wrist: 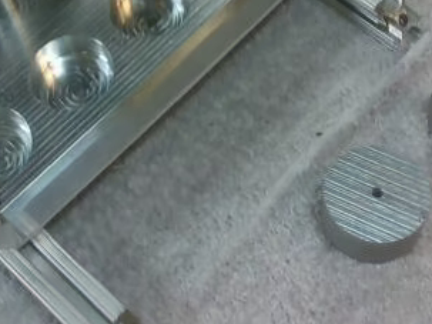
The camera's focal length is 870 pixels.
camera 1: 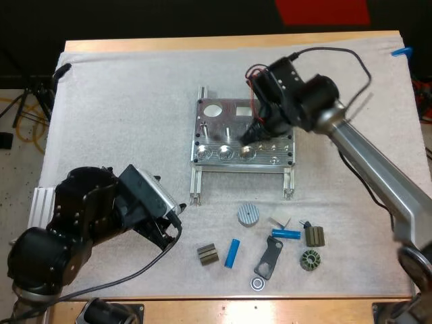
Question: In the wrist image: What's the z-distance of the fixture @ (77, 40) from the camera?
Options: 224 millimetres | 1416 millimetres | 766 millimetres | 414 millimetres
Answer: 414 millimetres

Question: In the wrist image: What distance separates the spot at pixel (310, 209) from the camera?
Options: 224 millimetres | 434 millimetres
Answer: 434 millimetres

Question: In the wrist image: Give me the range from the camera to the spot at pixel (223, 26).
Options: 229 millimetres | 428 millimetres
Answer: 428 millimetres

